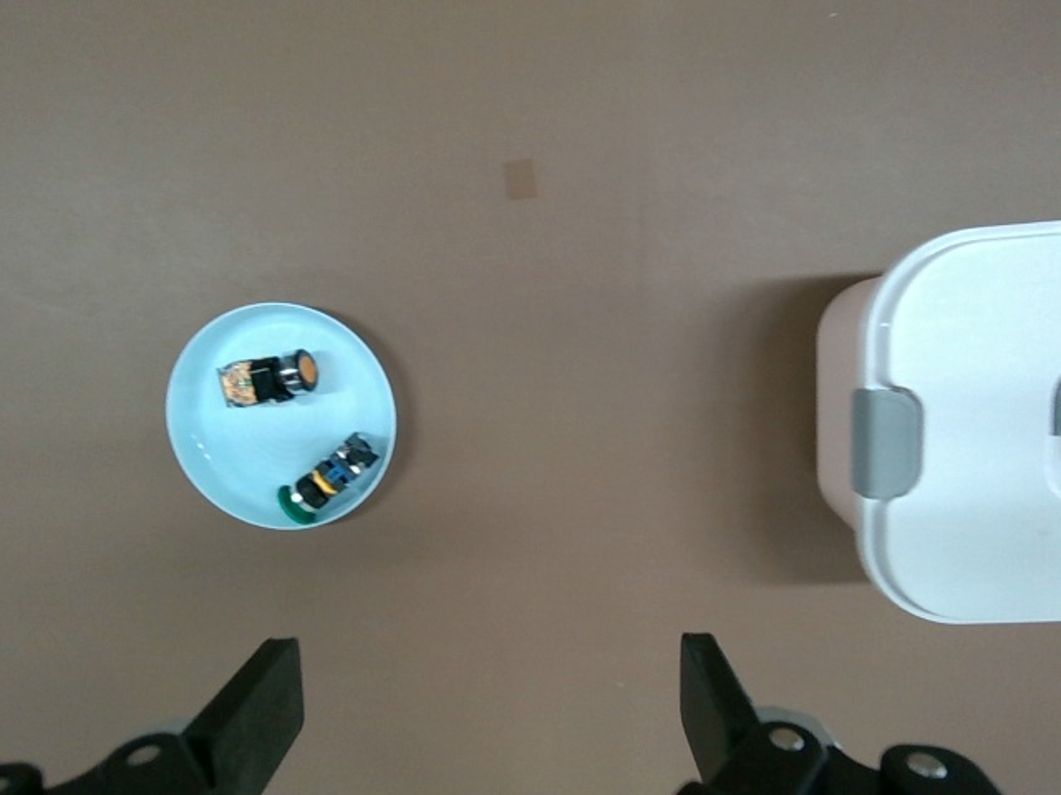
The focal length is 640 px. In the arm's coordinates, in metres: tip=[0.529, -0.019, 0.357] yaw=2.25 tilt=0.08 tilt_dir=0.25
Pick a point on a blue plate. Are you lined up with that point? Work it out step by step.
Blue plate: pixel (232, 448)
Going straight down, the gripper lands at: (537, 411)
Error right in the picture ~ -0.255 m
Error up in the picture ~ -0.028 m
Picture right, in the arm's axes = (cos(yaw), sin(yaw)) = (cos(2.25), sin(2.25)) = (-0.628, 0.778)
Picture up, in the arm's axes = (-sin(yaw), cos(yaw)) = (-0.778, -0.628)
Move = error right * picture right + error up * picture up = -0.255 * (-0.628, 0.778) + (-0.028) * (-0.778, -0.628) = (0.182, -0.181) m
Target = tip + move = (0.529, -0.019) + (0.182, -0.181) = (0.711, -0.200) m
Distance to move = sqrt(0.182**2 + (-0.181)**2) = 0.257 m
Lined up (within 0.02 m)? 0.257 >= 0.02, so no
